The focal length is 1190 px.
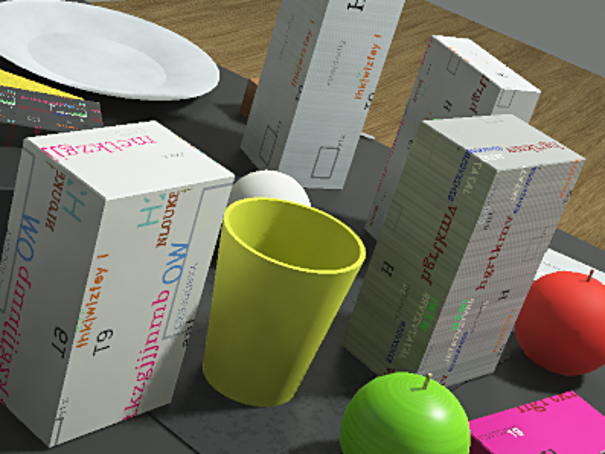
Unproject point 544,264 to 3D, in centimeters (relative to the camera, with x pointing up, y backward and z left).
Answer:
(-3.1, -97.5, -19.8)

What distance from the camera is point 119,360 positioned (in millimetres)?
646

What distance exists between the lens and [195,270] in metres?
0.656

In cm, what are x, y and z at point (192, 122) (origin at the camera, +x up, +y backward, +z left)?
(9.5, -109.4, 10.0)

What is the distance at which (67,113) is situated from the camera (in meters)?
0.850

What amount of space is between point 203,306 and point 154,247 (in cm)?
19.9

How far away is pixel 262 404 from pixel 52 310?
0.548 feet

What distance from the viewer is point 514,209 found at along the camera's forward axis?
0.743 meters

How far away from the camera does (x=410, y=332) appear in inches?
30.33

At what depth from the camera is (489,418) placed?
0.752 m

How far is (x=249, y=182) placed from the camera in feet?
2.844

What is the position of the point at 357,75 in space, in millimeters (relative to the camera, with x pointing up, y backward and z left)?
(126, -998, -46)

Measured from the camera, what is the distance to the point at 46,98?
0.863 metres

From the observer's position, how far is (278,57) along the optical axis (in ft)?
3.336
